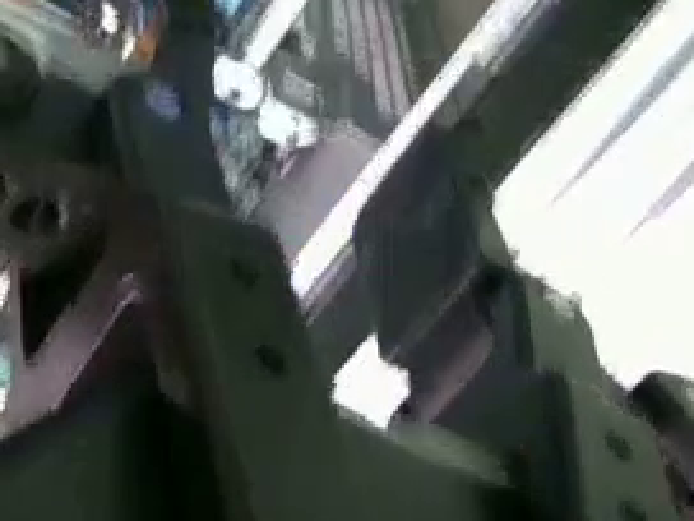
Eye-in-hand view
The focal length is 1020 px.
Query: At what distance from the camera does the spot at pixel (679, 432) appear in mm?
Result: 116
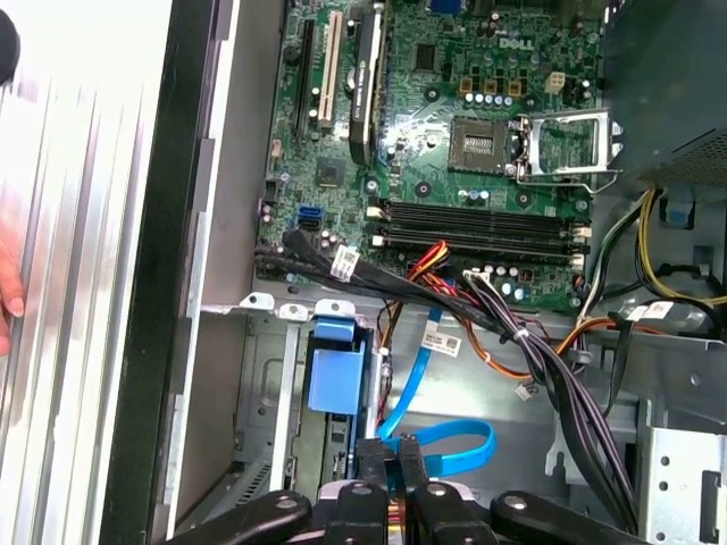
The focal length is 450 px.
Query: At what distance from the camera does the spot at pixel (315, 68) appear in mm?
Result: 342
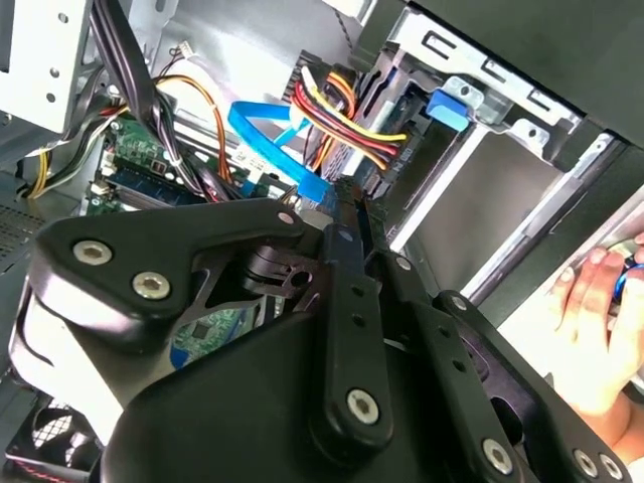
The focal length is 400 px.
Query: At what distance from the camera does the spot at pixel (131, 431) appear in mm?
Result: 54
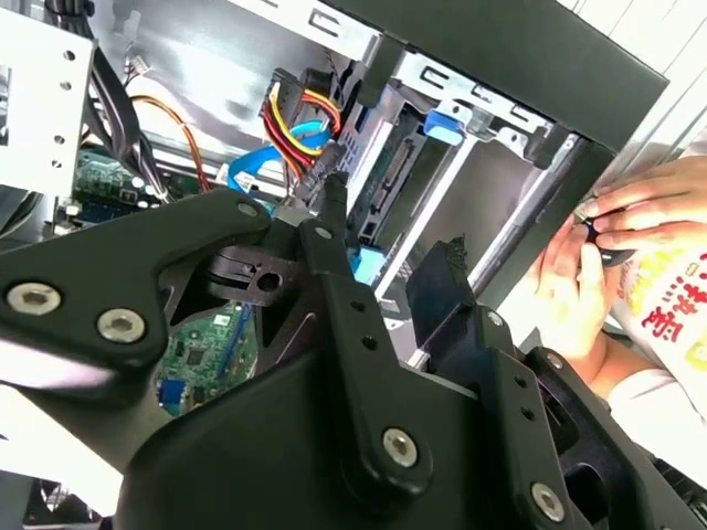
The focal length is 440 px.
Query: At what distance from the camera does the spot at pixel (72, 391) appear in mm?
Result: 61
